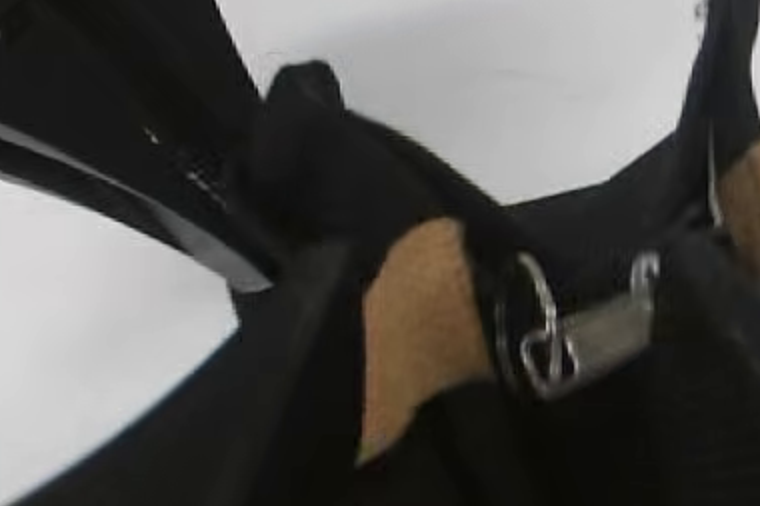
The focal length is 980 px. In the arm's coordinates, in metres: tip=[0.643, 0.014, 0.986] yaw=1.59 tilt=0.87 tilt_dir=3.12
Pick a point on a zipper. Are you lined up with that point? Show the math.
Zipper: pixel (575, 333)
Where the gripper would land if it went straight down: (495, 365)
Offset right in the picture ≈ 0.012 m
Offset up in the picture ≈ 0.005 m
Picture right, in the arm's axes = (cos(yaw), sin(yaw)) = (cos(1.59), sin(1.59)) = (-0.019, 1.000)
Picture up, in the arm's axes = (-sin(yaw), cos(yaw)) = (-1.000, -0.019)
Move = offset right · picture right + offset up · picture up = 0.012 · (-0.019, 1.000) + 0.005 · (-1.000, -0.019) = (-0.005, 0.012) m
New position = tip + move = (0.643, 0.014) + (-0.005, 0.012) = (0.638, 0.026) m
Distance to move = √((-0.005)² + 0.012²) = 0.013 m
Lined up (within 0.02 m)? 0.013 < 0.02, so yes
